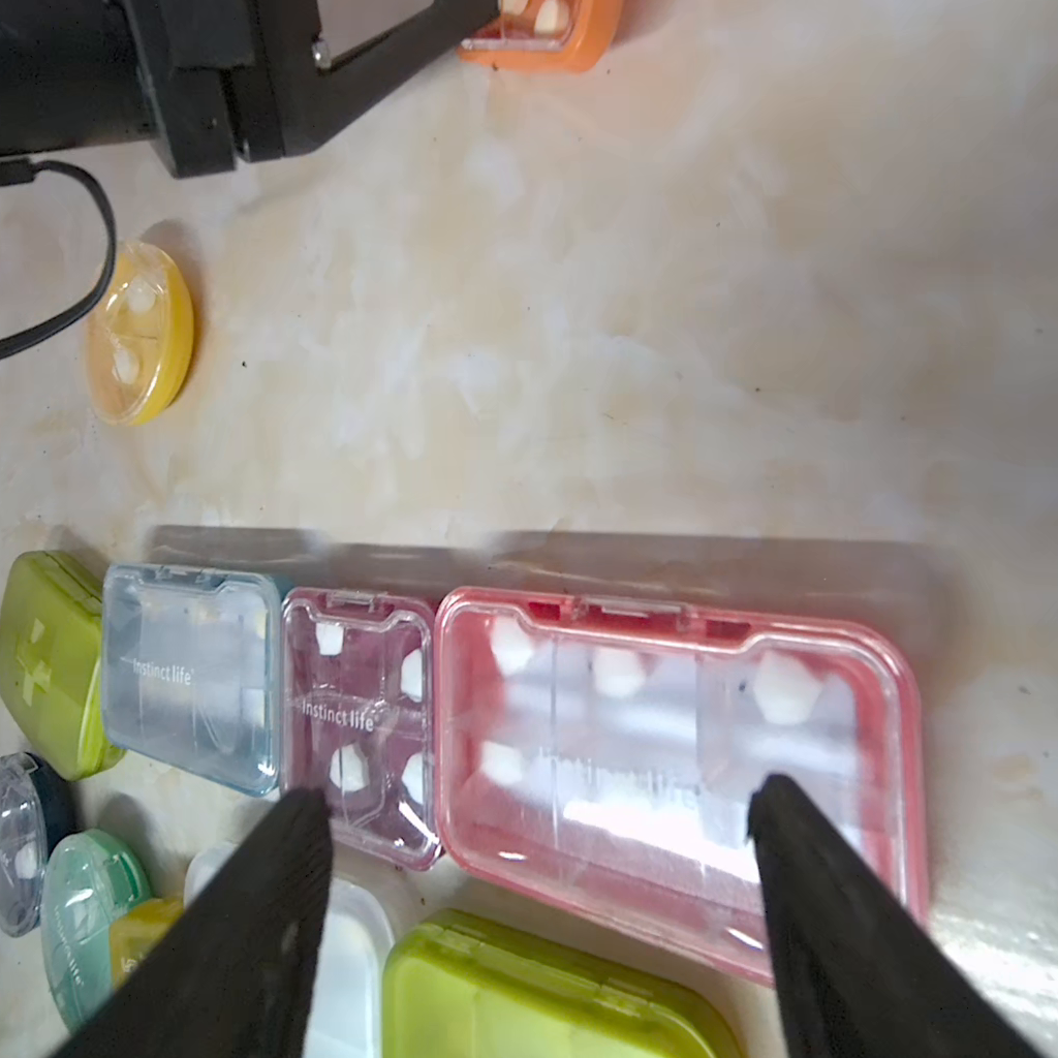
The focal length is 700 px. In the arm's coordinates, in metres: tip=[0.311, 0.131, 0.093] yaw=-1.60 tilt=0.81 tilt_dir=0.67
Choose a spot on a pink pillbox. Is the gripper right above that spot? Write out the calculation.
Pink pillbox: pixel (676, 754)
Where the gripper would land: (724, 721)
Error right in the picture ~ -0.012 m
Error up in the picture ~ -0.008 m
Picture right, in the arm's axes = (cos(yaw), sin(yaw)) = (cos(-1.60), sin(-1.60)) = (-0.029, -1.000)
Picture up, in the arm's axes = (-sin(yaw), cos(yaw)) = (1.000, -0.029)
Move = error right * picture right + error up * picture up = -0.012 * (-0.029, -1.000) + (-0.008) * (1.000, -0.029) = (-0.008, 0.012) m
Goal = tip + move = (0.311, 0.131) + (-0.008, 0.012) = (0.303, 0.143) m
Length of the move = sqrt((-0.008)**2 + 0.012**2) = 0.014 m
Lined up (within 0.02 m)? 0.014 < 0.02, so yes
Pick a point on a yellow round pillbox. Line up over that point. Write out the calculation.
Yellow round pillbox: pixel (141, 336)
Where the gripper would land: (724, 721)
Error right in the picture ~ -0.256 m
Error up in the picture ~ 0.116 m
Picture right, in the arm's axes = (cos(yaw), sin(yaw)) = (cos(-1.60), sin(-1.60)) = (-0.029, -1.000)
Picture up, in the arm's axes = (-sin(yaw), cos(yaw)) = (1.000, -0.029)
Move = error right * picture right + error up * picture up = -0.256 * (-0.029, -1.000) + 0.116 * (1.000, -0.029) = (0.123, 0.253) m
Goal = tip + move = (0.311, 0.131) + (0.123, 0.253) = (0.434, 0.384) m
Length of the move = sqrt(0.123**2 + 0.253**2) = 0.281 m
Lined up already (within 0.02 m)? 0.281 >= 0.02, so no
